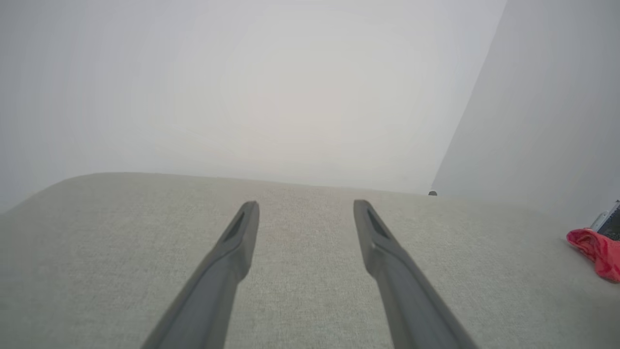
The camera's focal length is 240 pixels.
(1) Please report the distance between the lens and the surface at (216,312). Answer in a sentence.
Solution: The camera is 6.4 centimeters from the surface at (216,312).
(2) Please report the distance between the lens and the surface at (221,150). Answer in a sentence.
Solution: The camera is 64.2 centimeters from the surface at (221,150).
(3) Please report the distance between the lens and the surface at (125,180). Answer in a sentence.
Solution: The camera is 41.9 centimeters from the surface at (125,180).
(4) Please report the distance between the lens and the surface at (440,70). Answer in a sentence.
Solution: The camera is 61.6 centimeters from the surface at (440,70).
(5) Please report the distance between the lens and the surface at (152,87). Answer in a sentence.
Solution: The camera is 54.7 centimeters from the surface at (152,87).
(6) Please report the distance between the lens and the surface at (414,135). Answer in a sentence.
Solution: The camera is 69.4 centimeters from the surface at (414,135).
